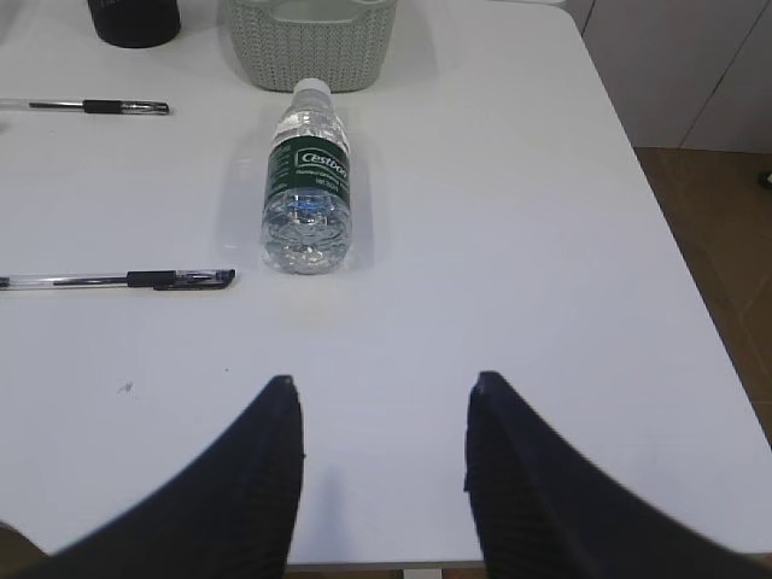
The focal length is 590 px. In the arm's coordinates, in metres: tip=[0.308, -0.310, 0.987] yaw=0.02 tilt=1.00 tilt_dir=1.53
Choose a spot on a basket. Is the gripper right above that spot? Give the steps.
Basket: at (311, 41)
Where the gripper would land: (333, 548)
Offset right in the picture ≈ -0.030 m
Offset up in the picture ≈ 0.382 m
Picture right, in the arm's axes = (cos(yaw), sin(yaw)) = (cos(0.02), sin(0.02)) = (1.000, 0.020)
Picture up, in the arm's axes = (-sin(yaw), cos(yaw)) = (-0.020, 1.000)
Move = offset right × picture right + offset up × picture up = -0.030 × (1.000, 0.020) + 0.382 × (-0.020, 1.000) = (-0.038, 0.381) m
New position = tip + move = (0.308, -0.310) + (-0.038, 0.381) = (0.270, 0.071) m
Length of the move = √((-0.038)² + 0.381²) = 0.383 m
Lined up (within 0.02 m)? 0.383 ≥ 0.02, so no
